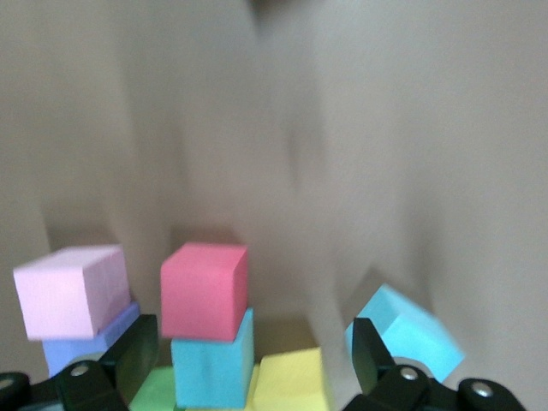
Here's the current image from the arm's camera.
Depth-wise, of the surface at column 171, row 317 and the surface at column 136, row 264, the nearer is the surface at column 171, row 317.
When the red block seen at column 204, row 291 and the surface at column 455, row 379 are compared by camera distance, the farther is the surface at column 455, row 379.
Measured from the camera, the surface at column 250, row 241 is 12.1 in away.
